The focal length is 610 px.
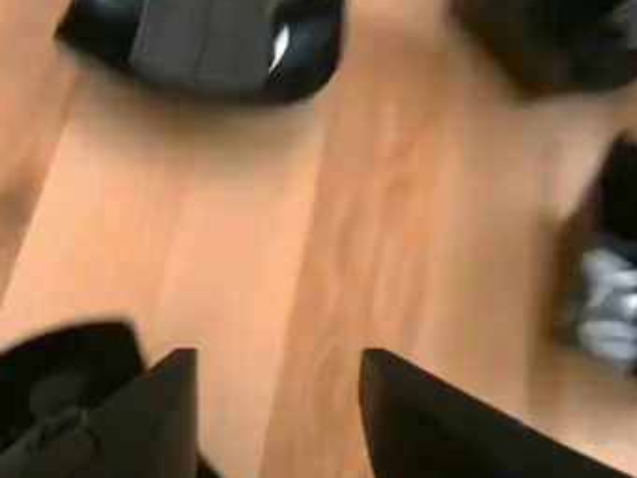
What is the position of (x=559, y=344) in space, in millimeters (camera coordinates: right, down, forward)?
(86, 39, 232)

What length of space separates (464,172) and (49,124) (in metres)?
0.151

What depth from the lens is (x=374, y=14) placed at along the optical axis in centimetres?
25.1

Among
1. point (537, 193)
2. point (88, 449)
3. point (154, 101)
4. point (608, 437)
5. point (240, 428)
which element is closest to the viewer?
point (88, 449)

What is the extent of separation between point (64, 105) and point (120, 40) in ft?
0.098

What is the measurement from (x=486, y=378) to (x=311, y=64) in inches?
4.78

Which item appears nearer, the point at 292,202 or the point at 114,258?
the point at 114,258

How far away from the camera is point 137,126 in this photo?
0.647 ft

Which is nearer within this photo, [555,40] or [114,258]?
[114,258]

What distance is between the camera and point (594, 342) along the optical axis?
222 millimetres

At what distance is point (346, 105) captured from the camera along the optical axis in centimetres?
23.1

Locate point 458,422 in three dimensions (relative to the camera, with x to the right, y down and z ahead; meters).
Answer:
(0.017, 0.023, 0.077)

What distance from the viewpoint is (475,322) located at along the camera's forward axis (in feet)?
0.728

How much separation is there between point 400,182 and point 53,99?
0.124 meters

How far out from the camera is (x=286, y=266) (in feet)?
0.659

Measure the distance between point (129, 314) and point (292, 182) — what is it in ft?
0.239

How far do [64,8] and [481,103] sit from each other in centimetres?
16.2

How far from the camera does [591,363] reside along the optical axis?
23.5 cm

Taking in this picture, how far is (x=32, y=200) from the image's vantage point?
17.6 centimetres

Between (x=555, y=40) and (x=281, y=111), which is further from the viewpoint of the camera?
(x=555, y=40)

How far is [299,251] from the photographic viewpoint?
0.205 m

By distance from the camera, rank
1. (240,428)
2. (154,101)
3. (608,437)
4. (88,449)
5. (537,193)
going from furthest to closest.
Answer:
(537,193)
(608,437)
(154,101)
(240,428)
(88,449)

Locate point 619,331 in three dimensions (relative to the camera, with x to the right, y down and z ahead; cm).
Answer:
(10.5, 3.3, 22.9)
